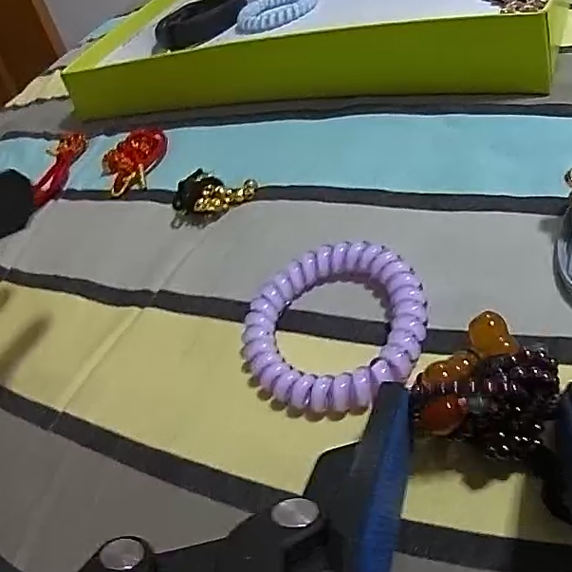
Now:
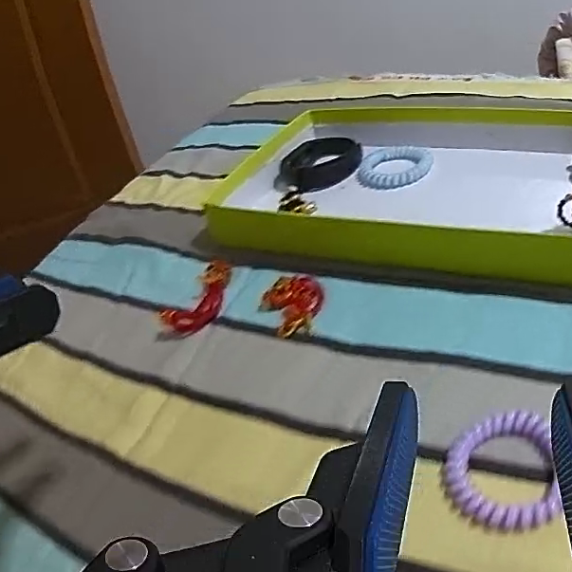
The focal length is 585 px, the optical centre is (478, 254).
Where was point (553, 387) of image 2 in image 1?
[413, 212]
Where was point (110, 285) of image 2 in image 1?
out of view
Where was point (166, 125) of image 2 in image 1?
hidden
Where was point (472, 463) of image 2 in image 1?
[285, 319]
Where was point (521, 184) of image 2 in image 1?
[416, 4]
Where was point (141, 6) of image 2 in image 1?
out of view
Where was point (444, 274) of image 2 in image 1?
[303, 101]
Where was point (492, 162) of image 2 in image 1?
out of view
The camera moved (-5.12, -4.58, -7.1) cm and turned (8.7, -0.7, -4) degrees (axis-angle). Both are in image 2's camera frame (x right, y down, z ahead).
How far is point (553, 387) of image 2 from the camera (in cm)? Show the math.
Same point in image 1: (413, 212)
Lens distortion: small
With the camera's turn undone = (413, 212) rotated by (-8.7, 0.7, 4) degrees = (420, 297)
Disparity in x = 420 - 553 = -133 px
Pixels from centre = 420 - 478 = -58 px
Depth = (focal length · move right - pixels from centre · move ahead) / disparity = (585 · (-5.12) - (-58) · (-7.1)) / (-133) = (-2995.2 - 411.8) / (-133) = -3407 / (-133) = 25.6 cm
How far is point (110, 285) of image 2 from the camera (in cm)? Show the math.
Same point in image 1: out of view, so can't triangulate
Depth by eye ≈ 34.4 cm
